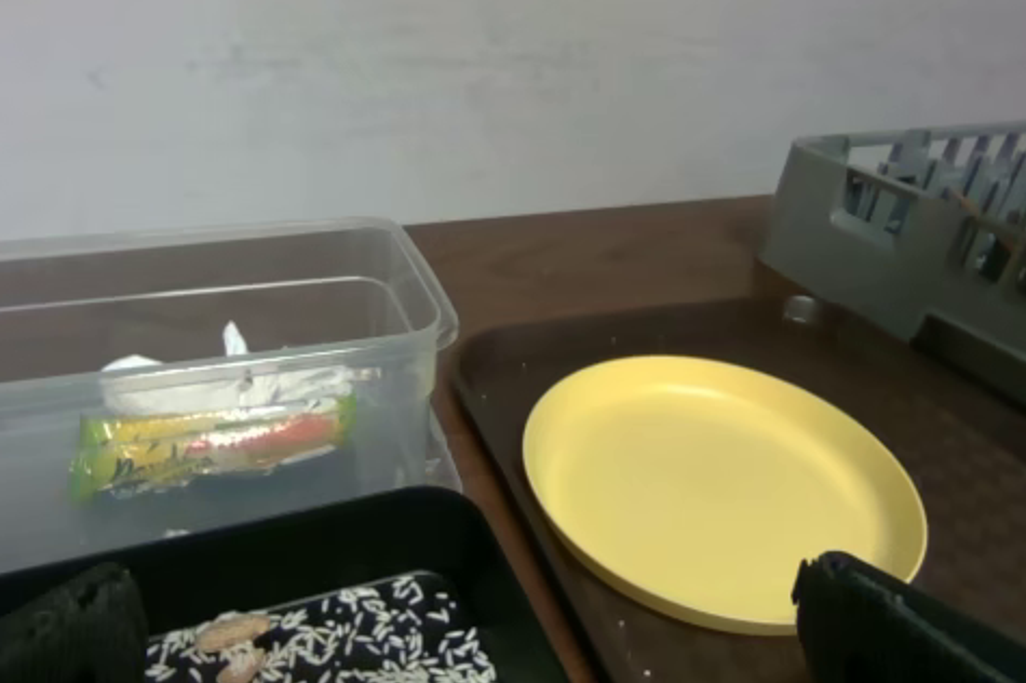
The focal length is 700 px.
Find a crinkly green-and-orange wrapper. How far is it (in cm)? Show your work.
Location: (145, 452)
Edges: (74, 459), (345, 438)
Apparent size = √((345 - 74)² + (459 - 438)²) = 272 px
True size ≈ 9.8 cm
Depth = focal length × true size / apparent size = 700 × 9.8 / 272 = 25.2 cm
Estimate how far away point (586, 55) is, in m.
0.60
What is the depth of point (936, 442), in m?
0.39
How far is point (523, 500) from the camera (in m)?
0.33
